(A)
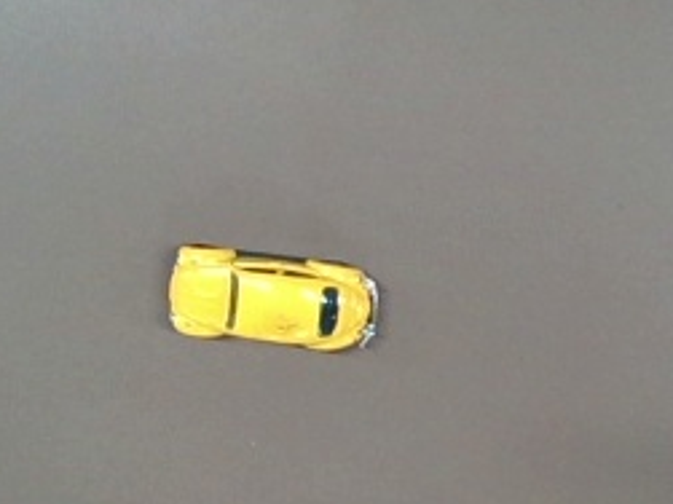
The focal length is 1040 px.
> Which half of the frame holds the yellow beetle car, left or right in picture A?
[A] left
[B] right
[A] left
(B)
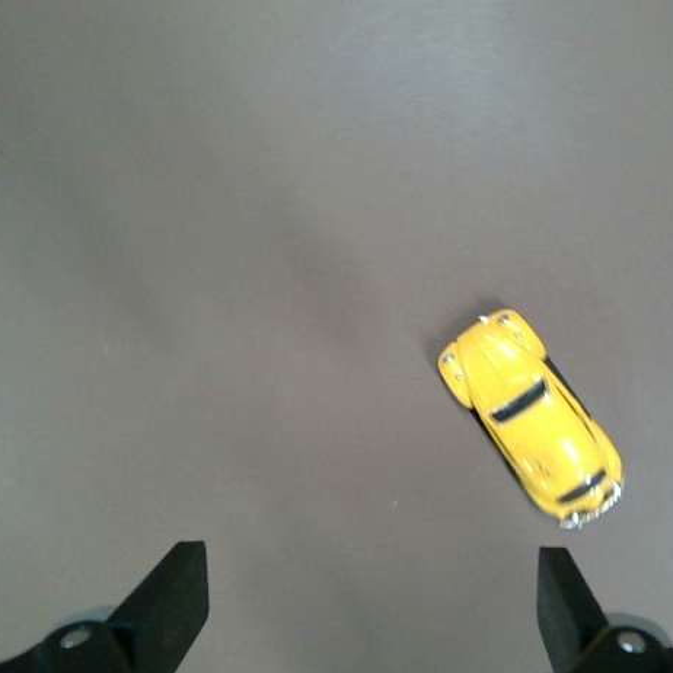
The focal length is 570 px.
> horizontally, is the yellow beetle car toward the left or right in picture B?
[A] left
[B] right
[B] right
